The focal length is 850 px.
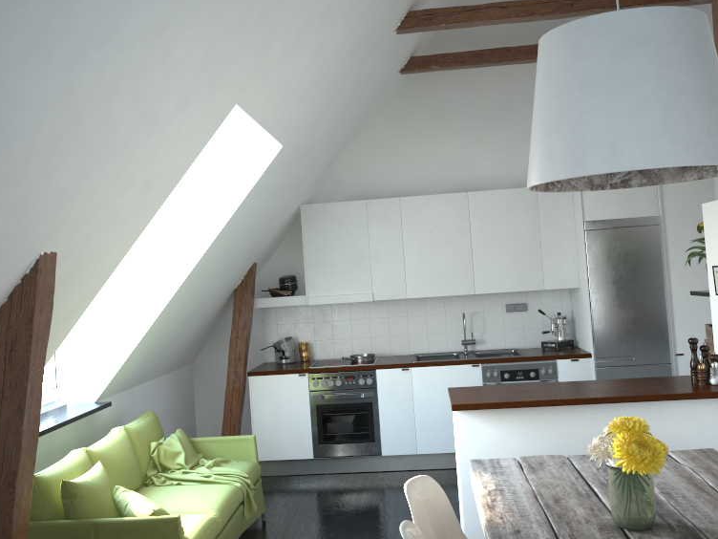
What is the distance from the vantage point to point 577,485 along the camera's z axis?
351 centimetres

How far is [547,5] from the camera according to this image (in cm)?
618

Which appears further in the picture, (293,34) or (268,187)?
(268,187)

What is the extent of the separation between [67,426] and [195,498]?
97 cm

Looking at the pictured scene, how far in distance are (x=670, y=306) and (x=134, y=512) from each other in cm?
479

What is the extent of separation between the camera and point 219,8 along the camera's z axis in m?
3.23

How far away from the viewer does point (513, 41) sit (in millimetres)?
7950

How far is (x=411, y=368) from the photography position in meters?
7.27

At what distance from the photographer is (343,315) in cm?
806

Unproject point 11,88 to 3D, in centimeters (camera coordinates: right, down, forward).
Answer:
(-98, -51, 234)

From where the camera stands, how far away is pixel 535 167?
9.29ft

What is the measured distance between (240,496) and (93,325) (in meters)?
1.54

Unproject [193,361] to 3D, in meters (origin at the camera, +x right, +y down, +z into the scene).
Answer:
(-1.60, 0.89, 8.15)

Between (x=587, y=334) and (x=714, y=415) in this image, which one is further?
(x=587, y=334)

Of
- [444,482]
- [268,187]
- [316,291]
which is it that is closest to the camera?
[268,187]

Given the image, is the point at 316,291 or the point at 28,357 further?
the point at 316,291

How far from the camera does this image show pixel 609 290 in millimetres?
7117

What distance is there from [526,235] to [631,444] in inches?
187

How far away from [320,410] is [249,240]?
65.5 inches

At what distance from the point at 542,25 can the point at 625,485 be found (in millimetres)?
5939

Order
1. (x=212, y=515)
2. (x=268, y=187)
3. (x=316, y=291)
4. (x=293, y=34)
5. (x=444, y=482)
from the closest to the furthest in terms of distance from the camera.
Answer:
(x=293, y=34)
(x=212, y=515)
(x=268, y=187)
(x=444, y=482)
(x=316, y=291)

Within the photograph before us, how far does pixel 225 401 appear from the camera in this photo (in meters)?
7.52

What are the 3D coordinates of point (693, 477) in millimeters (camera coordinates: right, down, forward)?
(1360, 844, 3540)
